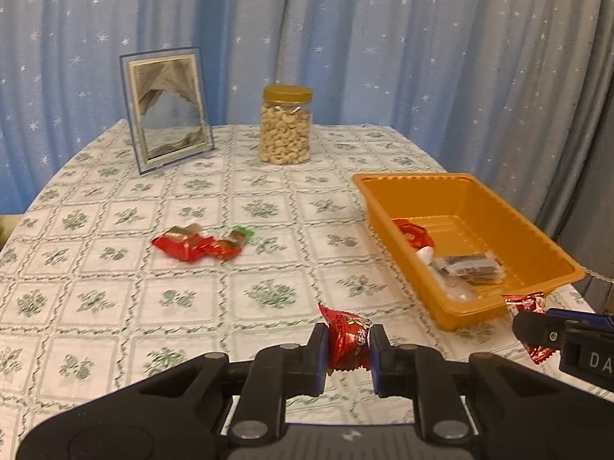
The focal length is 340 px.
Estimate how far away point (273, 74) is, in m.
0.783
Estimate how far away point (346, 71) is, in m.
0.853
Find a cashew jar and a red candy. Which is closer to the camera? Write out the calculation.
Cashew jar: at (286, 125), depth: about 58.3 cm
Red candy: at (348, 341), depth: about 13.8 cm
Compare the depths: 13.8 < 58.3
Closer: red candy
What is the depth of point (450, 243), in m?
0.475
